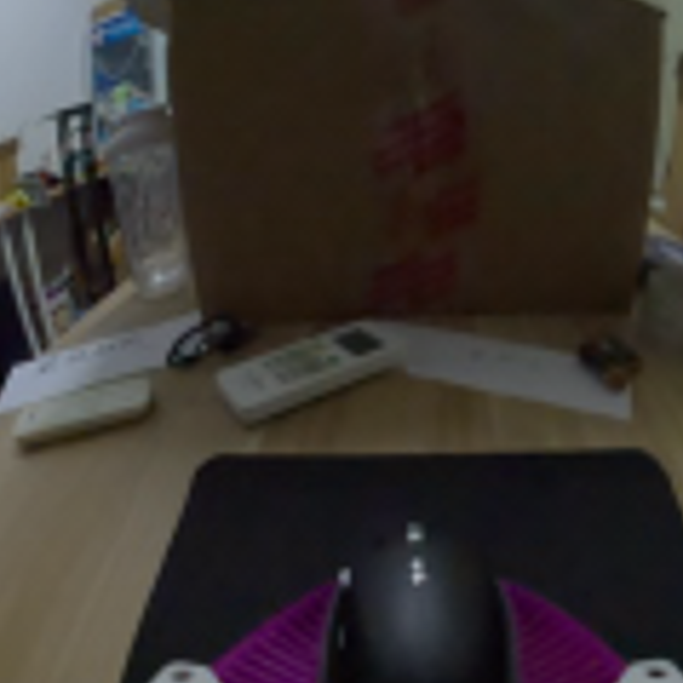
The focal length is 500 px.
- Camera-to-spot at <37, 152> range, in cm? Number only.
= 243.0
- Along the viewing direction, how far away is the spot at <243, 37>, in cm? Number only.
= 34.0
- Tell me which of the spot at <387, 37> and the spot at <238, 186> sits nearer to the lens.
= spot at <387, 37>
